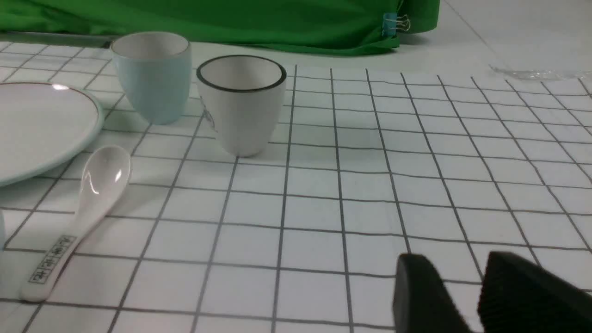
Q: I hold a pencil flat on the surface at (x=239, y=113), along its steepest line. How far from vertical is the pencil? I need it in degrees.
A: 12
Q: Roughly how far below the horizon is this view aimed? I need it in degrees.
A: 36
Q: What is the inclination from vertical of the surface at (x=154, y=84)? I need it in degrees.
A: 9
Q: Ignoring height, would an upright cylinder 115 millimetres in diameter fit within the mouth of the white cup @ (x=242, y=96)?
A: no
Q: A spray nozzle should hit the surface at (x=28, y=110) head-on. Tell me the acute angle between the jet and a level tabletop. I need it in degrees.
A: 84
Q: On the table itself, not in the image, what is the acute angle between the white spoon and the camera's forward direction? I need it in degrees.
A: 9
